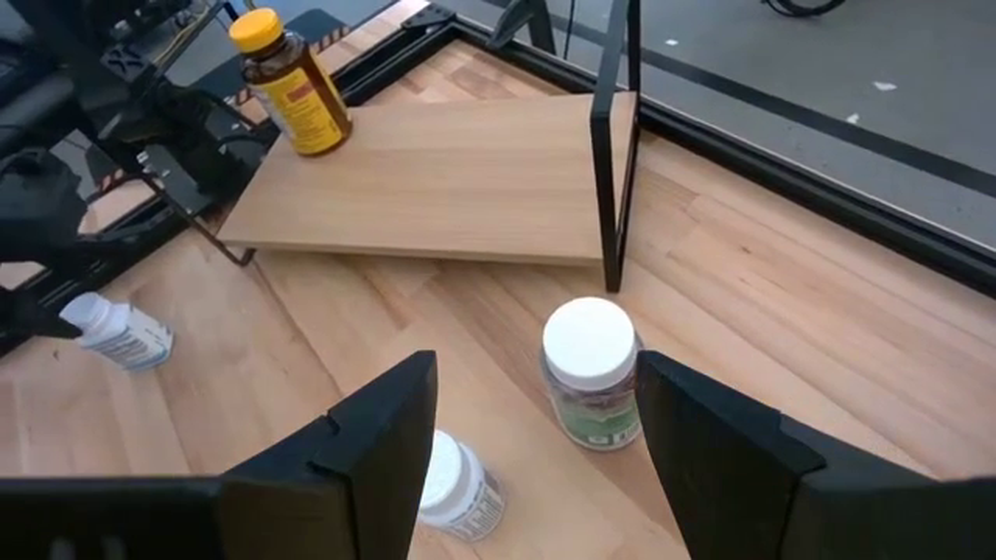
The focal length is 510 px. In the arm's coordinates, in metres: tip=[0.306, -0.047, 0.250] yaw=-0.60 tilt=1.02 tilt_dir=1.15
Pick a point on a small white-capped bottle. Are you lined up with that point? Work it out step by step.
Small white-capped bottle: pixel (461, 506)
Where the gripper would land if it went straight down: (629, 555)
Offset right in the image ≈ -0.084 m
Offset up in the image ≈ 0.016 m
Image right, in the arm's axes = (cos(yaw), sin(yaw)) = (cos(-0.60), sin(-0.60)) = (0.825, -0.565)
Image up, in the arm's axes = (-sin(yaw), cos(yaw)) = (0.565, 0.825)
Move = offset right · image right + offset up · image up = -0.084 · (0.825, -0.565) + 0.016 · (0.565, 0.825) = (-0.060, 0.061) m
Goal = tip + move = (0.306, -0.047) + (-0.060, 0.061) = (0.246, 0.014) m
Length of the move = √((-0.060)² + 0.061²) = 0.086 m
Lined up (within 0.02 m)? 0.086 ≥ 0.02, so no
